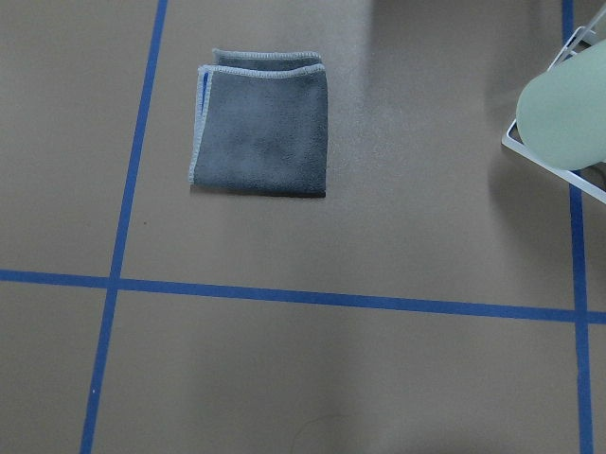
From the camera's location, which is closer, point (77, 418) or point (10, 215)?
point (77, 418)

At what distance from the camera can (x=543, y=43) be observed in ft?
1.335

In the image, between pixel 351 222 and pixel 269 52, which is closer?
pixel 351 222

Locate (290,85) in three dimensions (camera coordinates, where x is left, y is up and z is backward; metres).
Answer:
(0.013, 0.130, -0.407)

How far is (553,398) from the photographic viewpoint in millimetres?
346

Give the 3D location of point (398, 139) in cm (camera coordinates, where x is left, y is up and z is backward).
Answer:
(-8.6, 7.9, -40.0)

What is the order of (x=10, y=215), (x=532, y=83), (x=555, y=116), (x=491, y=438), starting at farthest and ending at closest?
(x=10, y=215)
(x=491, y=438)
(x=532, y=83)
(x=555, y=116)

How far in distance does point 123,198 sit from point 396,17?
0.313 m

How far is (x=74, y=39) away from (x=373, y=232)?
36.4 cm

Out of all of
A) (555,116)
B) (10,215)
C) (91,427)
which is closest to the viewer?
(555,116)

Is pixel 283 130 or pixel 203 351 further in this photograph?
pixel 283 130

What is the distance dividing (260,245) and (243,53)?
186 millimetres

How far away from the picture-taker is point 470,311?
0.364m

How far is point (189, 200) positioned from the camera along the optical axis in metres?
0.404

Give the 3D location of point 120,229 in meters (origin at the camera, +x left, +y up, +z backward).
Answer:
(0.169, -0.003, -0.404)

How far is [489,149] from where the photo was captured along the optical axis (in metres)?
0.391

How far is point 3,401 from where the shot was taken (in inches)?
14.98

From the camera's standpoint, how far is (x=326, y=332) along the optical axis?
37.0cm

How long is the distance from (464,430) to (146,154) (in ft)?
1.205

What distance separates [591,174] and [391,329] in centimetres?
21.9

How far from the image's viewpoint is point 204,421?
0.364m

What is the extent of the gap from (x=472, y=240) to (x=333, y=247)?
0.119 m

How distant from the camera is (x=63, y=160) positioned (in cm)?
42.3
